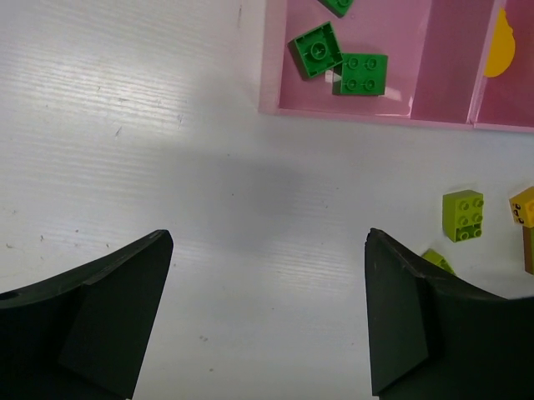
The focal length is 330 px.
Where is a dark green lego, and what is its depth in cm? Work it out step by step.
Pixel: (362, 72)
Edge pixels: (337, 73), (386, 74)
Apparent size = √((386 - 337)² + (74 - 73)²) = 49 px
True size ≈ 4.2 cm
Depth = focal length × true size / apparent size = 330 × 4.2 / 49 = 28.3 cm
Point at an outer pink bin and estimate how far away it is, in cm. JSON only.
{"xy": [436, 41], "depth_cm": 27.3}
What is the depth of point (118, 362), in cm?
10.1
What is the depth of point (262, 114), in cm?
28.0
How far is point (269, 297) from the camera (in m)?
0.33
